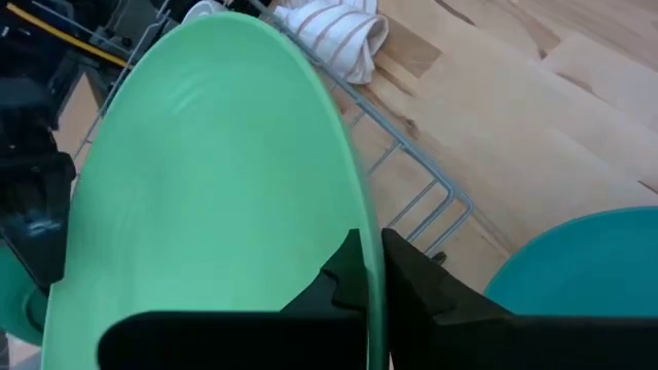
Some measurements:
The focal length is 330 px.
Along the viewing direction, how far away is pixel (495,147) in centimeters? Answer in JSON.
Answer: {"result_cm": 37.0}
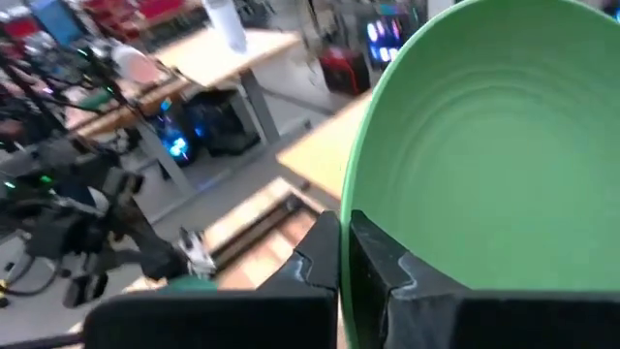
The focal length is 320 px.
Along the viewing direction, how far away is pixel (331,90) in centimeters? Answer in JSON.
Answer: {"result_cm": 311.9}
